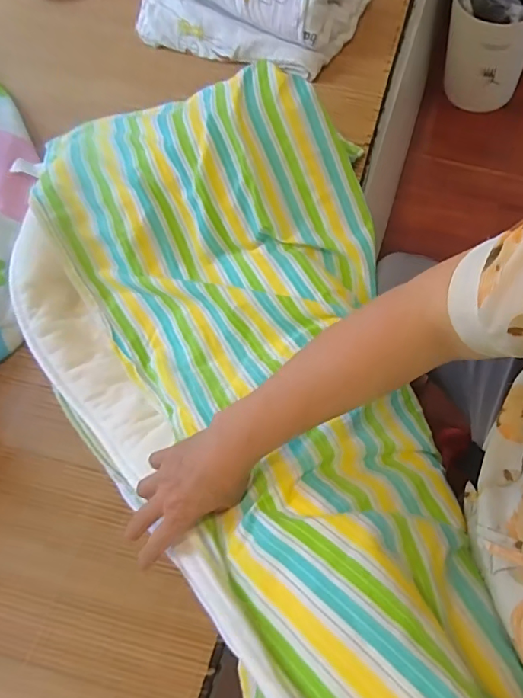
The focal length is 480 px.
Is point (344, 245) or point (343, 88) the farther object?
point (343, 88)

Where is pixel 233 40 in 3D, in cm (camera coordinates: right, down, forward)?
(-2.9, -52.1, 85.2)

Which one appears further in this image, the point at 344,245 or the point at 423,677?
the point at 344,245

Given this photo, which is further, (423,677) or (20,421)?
(20,421)

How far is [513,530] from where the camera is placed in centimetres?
33.3

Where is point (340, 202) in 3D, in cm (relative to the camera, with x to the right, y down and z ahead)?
(12.4, -20.5, 66.8)

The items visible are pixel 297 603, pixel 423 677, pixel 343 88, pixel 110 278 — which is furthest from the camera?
pixel 343 88

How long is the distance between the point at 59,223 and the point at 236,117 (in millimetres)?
286

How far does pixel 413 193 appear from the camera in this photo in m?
1.17

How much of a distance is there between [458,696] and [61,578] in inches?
20.99

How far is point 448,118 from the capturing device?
47.18 inches

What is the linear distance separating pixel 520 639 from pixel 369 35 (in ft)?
3.04

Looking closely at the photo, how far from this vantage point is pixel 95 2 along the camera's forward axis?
39.03 inches

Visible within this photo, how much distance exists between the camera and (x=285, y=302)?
2.006 feet

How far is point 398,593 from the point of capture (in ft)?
1.04

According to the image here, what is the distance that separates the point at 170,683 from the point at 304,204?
619mm

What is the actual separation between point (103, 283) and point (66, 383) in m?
0.15

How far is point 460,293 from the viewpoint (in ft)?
0.94

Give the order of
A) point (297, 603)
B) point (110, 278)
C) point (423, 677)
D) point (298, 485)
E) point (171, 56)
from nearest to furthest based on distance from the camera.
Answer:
point (423, 677) < point (297, 603) < point (298, 485) < point (110, 278) < point (171, 56)

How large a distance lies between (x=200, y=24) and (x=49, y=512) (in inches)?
31.77

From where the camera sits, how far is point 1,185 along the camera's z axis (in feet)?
2.71

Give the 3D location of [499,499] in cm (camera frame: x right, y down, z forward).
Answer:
(20.0, 12.6, 35.6)

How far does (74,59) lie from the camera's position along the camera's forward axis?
0.97 m
